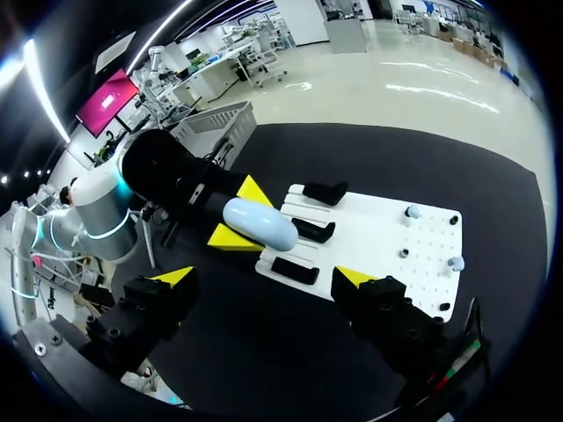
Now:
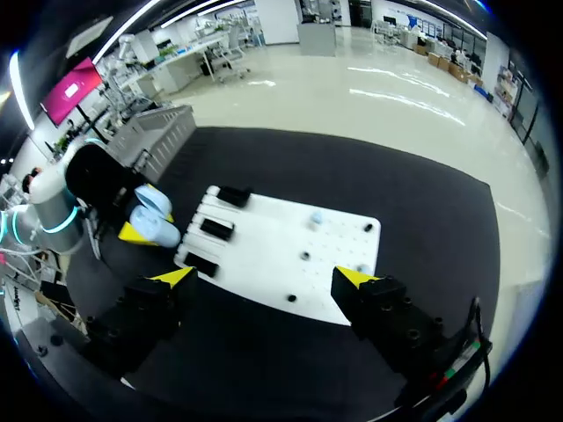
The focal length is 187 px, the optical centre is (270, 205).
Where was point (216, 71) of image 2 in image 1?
[253, 76]
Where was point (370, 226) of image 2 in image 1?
[456, 218]
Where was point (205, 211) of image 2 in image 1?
[290, 211]
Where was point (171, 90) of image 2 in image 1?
[210, 97]
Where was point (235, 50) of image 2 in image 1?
[268, 53]
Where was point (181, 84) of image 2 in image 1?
[219, 91]
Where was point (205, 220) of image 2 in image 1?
[294, 220]
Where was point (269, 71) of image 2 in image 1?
[305, 72]
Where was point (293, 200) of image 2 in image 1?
[383, 196]
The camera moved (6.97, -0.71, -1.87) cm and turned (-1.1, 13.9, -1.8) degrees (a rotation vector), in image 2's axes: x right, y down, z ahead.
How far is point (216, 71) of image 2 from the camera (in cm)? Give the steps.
In image 1: (253, 76)
Lens distortion: too large to triangulate
Estimated depth ≈ 282.6 cm
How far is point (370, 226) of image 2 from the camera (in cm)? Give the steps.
In image 1: (456, 218)
Lens distortion: too large to triangulate
Estimated depth ≈ 24.1 cm
